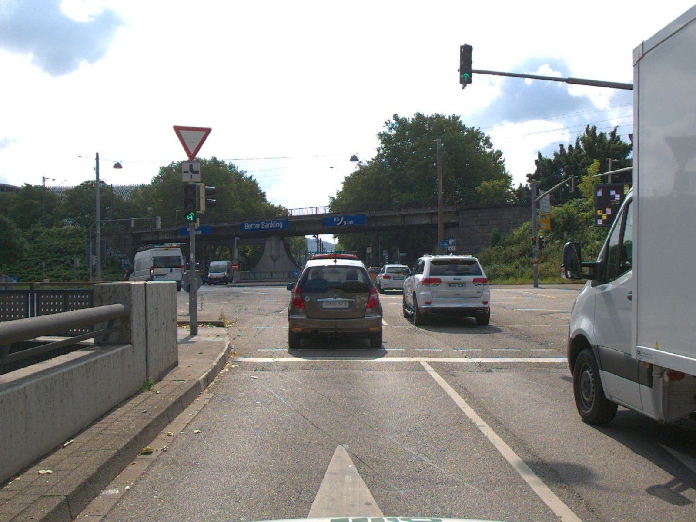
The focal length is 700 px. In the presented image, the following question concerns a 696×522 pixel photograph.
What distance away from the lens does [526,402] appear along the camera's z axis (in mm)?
7508

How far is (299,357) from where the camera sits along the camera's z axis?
36.3 feet

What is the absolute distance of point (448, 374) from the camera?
365 inches

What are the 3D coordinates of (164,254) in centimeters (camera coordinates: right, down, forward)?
(-1081, -38, 4137)

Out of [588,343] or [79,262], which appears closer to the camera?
[588,343]

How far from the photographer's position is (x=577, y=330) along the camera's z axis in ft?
23.4

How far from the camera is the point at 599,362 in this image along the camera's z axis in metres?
6.70

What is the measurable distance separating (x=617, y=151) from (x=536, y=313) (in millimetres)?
15028

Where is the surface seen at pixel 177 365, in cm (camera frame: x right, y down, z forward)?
(-213, 125, 878)

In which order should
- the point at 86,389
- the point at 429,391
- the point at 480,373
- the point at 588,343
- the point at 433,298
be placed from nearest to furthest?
the point at 86,389 → the point at 588,343 → the point at 429,391 → the point at 480,373 → the point at 433,298

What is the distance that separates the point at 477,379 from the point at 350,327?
14.8 ft

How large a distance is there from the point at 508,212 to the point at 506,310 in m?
40.5

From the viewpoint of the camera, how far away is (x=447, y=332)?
1504 centimetres

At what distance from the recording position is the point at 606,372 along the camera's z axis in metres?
6.54

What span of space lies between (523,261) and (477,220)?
36.6 ft

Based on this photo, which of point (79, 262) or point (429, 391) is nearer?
point (429, 391)

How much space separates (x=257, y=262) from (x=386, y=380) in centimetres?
6844

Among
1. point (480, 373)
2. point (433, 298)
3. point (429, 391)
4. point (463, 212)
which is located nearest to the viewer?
point (429, 391)

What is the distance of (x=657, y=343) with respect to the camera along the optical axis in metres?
5.09

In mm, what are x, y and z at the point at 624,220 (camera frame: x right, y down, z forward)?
(2253, -315, 5733)

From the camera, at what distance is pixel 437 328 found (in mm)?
16021

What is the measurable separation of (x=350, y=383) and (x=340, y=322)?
169 inches

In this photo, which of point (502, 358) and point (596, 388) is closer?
point (596, 388)
